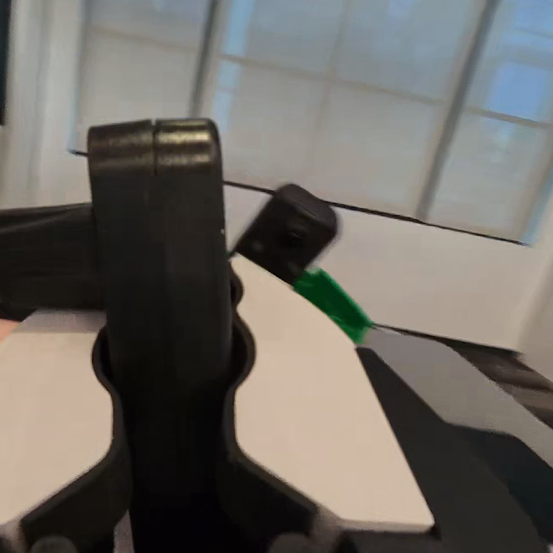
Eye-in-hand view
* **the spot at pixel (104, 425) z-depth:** 7.3 cm
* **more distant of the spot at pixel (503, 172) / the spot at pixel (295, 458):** the spot at pixel (503, 172)
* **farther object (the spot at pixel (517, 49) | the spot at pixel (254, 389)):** the spot at pixel (517, 49)
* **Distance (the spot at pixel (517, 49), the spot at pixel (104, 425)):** 360.1 cm
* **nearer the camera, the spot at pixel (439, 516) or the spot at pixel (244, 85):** the spot at pixel (439, 516)
